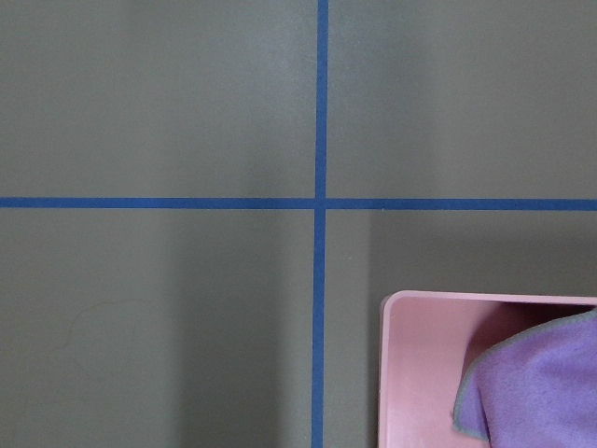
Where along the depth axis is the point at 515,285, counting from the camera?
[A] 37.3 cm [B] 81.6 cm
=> A
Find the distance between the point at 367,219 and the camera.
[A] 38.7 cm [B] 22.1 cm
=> A
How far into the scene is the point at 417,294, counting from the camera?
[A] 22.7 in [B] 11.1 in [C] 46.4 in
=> B
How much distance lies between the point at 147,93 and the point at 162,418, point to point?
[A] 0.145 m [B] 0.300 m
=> B
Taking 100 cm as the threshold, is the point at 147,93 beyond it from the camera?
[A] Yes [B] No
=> B
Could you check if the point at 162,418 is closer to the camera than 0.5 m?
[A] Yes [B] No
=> A
